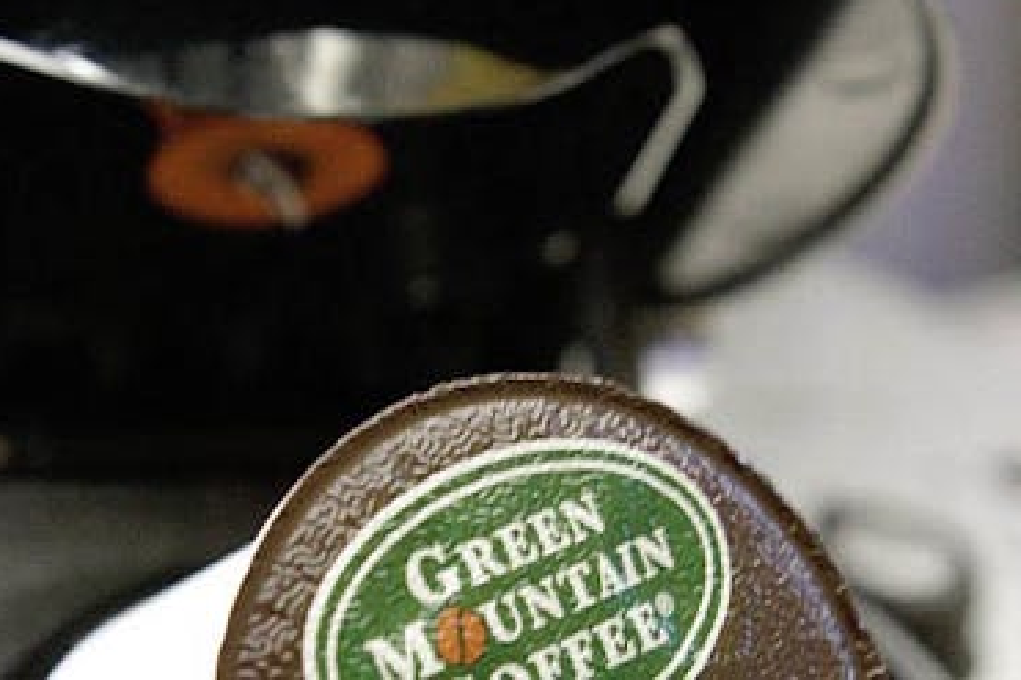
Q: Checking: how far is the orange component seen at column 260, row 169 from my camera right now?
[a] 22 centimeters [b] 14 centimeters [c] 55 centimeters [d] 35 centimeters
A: [d]
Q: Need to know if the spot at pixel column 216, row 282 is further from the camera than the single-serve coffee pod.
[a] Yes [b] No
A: [a]
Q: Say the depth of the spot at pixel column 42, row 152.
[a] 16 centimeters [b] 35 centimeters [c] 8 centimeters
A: [b]
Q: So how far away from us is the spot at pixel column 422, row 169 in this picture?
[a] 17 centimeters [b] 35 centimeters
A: [b]
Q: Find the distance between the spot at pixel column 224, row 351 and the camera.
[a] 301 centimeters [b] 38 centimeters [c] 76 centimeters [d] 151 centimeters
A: [b]
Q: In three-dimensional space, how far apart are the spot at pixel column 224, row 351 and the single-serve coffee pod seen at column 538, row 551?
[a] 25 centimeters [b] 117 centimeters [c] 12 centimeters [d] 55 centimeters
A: [c]
